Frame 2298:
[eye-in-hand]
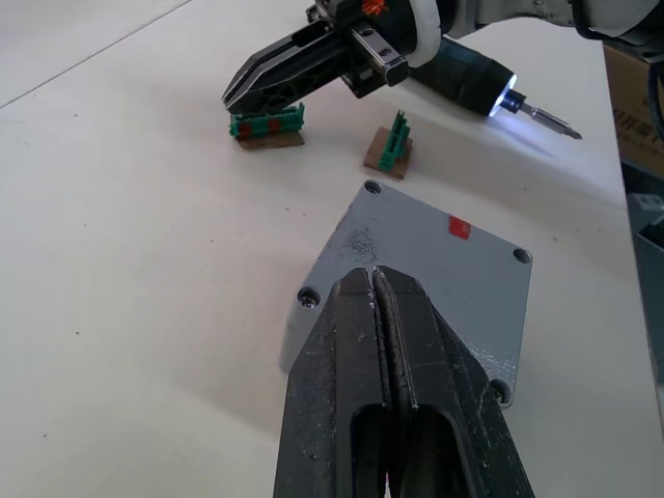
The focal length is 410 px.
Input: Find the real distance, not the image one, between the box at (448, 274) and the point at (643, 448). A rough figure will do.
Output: about 14 cm
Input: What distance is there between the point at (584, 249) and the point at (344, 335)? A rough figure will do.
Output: about 26 cm
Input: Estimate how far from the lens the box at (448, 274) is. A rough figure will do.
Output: about 16 cm
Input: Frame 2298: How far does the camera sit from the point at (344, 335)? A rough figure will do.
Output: about 7 cm
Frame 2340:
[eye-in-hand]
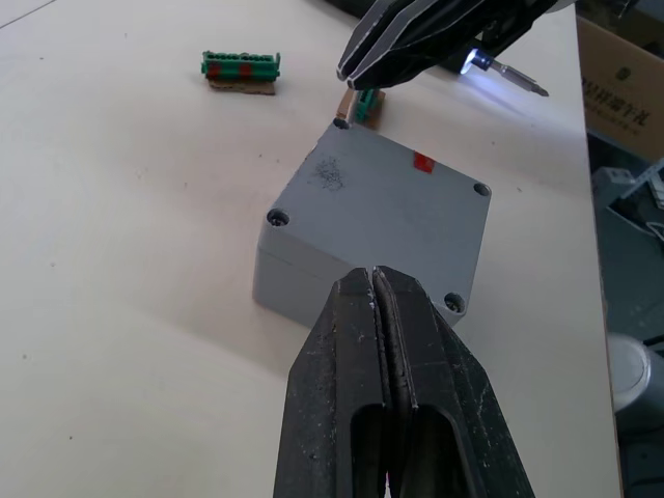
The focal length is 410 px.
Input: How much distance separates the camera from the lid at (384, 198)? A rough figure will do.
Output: about 17 cm
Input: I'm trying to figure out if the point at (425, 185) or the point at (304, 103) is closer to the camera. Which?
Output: the point at (425, 185)
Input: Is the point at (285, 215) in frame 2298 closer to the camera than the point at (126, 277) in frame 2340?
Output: nope
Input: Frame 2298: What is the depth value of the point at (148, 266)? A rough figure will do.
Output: about 20 cm
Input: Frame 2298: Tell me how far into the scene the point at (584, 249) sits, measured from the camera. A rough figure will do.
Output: about 27 cm
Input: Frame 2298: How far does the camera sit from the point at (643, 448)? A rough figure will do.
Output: about 19 cm
